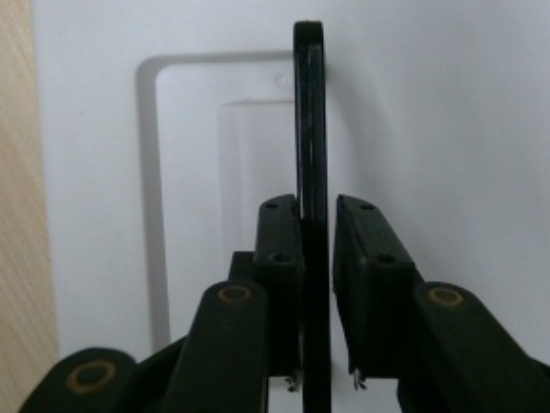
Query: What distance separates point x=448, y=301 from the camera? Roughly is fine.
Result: about 7 cm
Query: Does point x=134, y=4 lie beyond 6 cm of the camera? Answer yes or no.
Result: yes
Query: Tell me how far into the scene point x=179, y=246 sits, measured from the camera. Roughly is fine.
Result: about 14 cm
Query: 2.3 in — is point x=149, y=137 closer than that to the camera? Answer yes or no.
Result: no
